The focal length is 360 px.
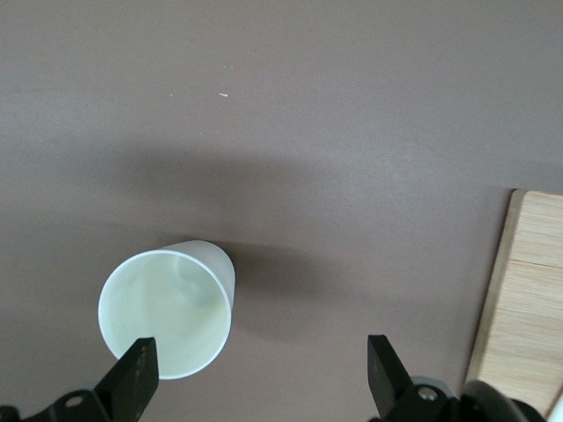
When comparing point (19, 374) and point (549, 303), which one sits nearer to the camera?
point (549, 303)

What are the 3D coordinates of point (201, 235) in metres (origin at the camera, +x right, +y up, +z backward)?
(-0.062, -0.019, -0.277)

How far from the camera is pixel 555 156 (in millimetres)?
261

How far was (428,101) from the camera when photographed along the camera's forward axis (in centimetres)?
26.0

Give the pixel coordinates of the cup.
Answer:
(168, 307)

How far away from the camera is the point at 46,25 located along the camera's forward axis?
0.264m

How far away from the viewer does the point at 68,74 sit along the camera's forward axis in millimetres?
267

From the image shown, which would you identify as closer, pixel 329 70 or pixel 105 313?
pixel 105 313

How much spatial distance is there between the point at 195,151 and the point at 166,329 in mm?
128

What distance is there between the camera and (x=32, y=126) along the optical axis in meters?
0.272

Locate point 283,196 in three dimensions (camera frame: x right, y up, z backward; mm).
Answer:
(2, 11, -271)

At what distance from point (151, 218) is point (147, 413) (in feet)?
0.535

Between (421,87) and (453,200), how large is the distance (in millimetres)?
88

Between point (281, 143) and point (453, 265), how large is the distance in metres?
0.162

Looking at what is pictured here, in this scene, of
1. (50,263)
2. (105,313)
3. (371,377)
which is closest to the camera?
(371,377)

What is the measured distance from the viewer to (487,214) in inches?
10.53

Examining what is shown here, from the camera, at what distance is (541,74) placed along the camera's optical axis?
25.5 cm

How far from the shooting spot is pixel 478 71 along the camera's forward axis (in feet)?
0.842
